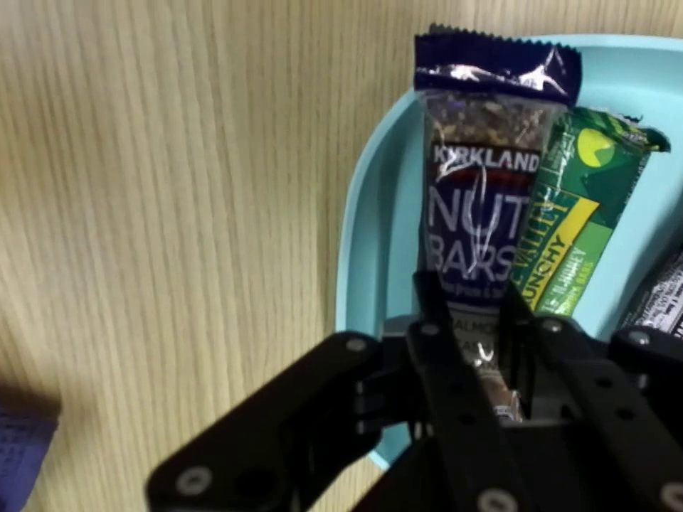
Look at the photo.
Report the depth value at the green granola bar @ (580, 221). Roughly is fine. Answer in a sentence. The camera is separated from the green granola bar @ (580, 221) by 0.18 m.
Given the nut bar @ (480, 178) and the surface at (70, 346), return the one closer to the camera. Answer in a sentence. Of the nut bar @ (480, 178) and the surface at (70, 346), the one in front from the camera's view is the nut bar @ (480, 178).
Depth of the navy cloth @ (0, 447) from the viewer? Roughly is fine. Answer in a sentence. Looking through the camera, the navy cloth @ (0, 447) is about 0.21 m away.
Need the closer of the surface at (148, 423) and the surface at (617, 193) to the camera. Answer in a sentence. Between the surface at (148, 423) and the surface at (617, 193), the one more in the foreground is the surface at (617, 193).
Does the surface at (562, 451) lie beyond 0.04 m of the camera? Yes
Tell me the distance from the camera to the surface at (28, 144). Roughly is fine. Answer in a sentence. Judging by eye, the surface at (28, 144) is 0.19 m from the camera.
